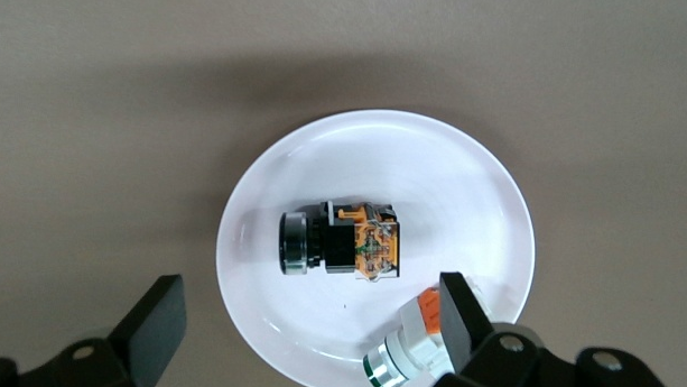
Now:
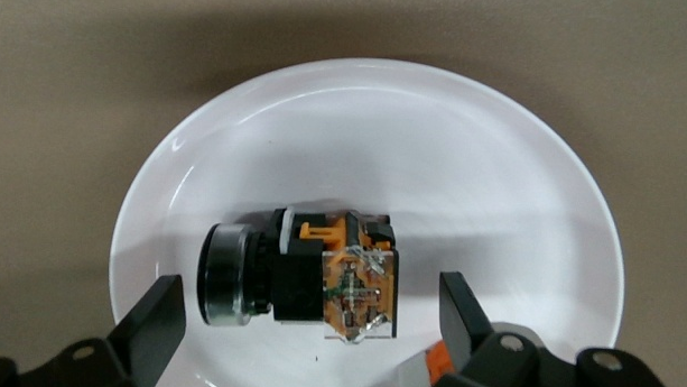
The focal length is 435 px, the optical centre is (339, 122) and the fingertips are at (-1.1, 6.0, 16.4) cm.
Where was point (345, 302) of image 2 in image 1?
[368, 255]
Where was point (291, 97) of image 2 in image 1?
[330, 132]
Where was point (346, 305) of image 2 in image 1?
[369, 257]
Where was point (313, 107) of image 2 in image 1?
[343, 138]
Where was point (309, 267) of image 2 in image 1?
[347, 233]
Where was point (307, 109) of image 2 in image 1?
[339, 139]
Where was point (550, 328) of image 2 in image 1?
[495, 275]
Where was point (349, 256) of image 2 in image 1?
[369, 226]
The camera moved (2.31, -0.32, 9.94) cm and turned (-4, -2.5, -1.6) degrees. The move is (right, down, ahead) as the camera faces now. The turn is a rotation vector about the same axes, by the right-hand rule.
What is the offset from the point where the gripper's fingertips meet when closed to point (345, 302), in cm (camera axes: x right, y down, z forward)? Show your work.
Match in image 1: (368, 255)
Lens distortion: small
With the camera's turn undone = (368, 255) rotated by (4, 2.5, 1.6) degrees = (383, 224)
Shift in y = 224 − 302 = -78 px
Pixels from centre = 224 − 122 = 102 px
Depth = (focal length × move down − pixels from centre × move ahead) / shift = (435 × (-0.32) − 102 × 9.94) / (-78) = (-139.2 − 1013.88) / (-78) = -1153.08 / (-78) = 14.8 cm
Right of the camera = (x − centre x) × depth / focal length = (345 − 339) × 14.8 / 435 = 0.2 cm
Down from the camera = (y − centre y) × depth / focal length = (302 − 122) × 14.8 / 435 = 6.1 cm
From the fingertips = (right, down, depth) − fingertips = (0.2, 6.1, 14.8) − (-1.1, 6.0, 16.4) = (1.3, 0.1, -1.6) cm
Would the fingertips close on that exact spot? yes
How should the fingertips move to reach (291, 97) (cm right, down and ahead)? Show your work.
Match in image 1: (330, 132)
Lens distortion: small
With the camera's turn undone = (330, 132) rotated by (4, 2.5, 1.6) degrees = (349, 102)
Shift in x = 349 − 291 = 58 px
Pixels from centre = 349 − 339 = 10 px
Depth = (focal length × move right − pixels from centre × move ahead) / shift = (435 × 2.31 − 10 × 9.94) / 58 = (1004.85 − 99.4) / 58 = 905.45 / 58 = 15.6 cm
Right of the camera = (x − centre x) × depth / focal length = (291 − 339) × 15.6 / 435 = -1.7 cm
Down from the camera = (y − centre y) × depth / focal length = (97 − 122) × 15.6 / 435 = -0.9 cm
From the fingertips = (right, down, depth) − fingertips = (-1.7, -0.9, 15.6) − (-1.1, 6.0, 16.4) = (-0.6, -6.9, -0.8) cm
Would the fingertips close on that exact spot? no
